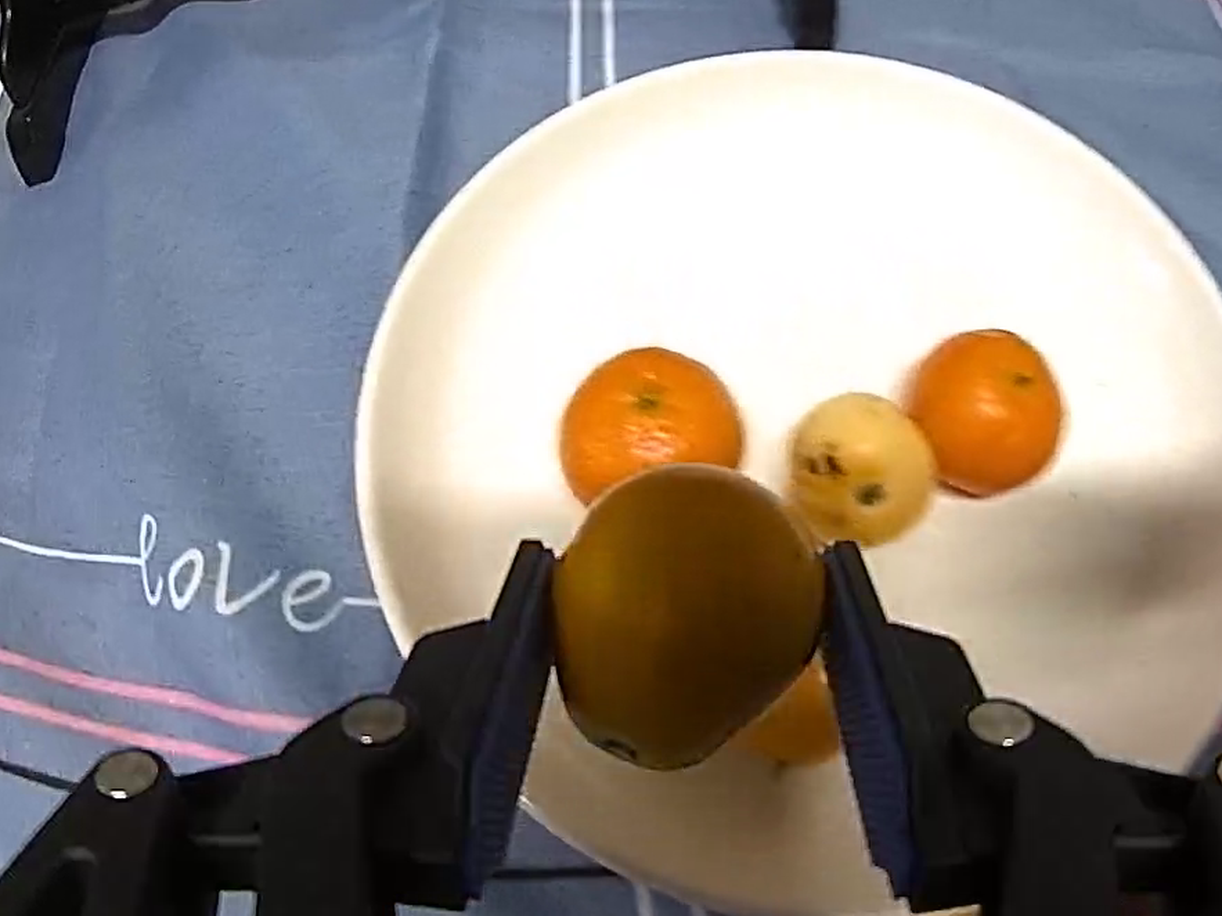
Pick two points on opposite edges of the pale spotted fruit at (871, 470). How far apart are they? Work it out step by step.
True size ≈ 3.7 cm
Edges: (788, 470), (936, 470)
Apparent size = 936 - 788 = 148 px
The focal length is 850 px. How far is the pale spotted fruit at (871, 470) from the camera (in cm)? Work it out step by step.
Depth = focal length × true size / apparent size = 850 × 3.7 / 148 = 21.2 cm
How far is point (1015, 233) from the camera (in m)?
0.263
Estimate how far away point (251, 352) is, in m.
0.239
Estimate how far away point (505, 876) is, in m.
0.176
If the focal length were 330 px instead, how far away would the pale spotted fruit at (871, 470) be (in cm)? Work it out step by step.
Depth = focal length × true size / apparent size = 330 × 3.7 / 148 = 8.2 cm
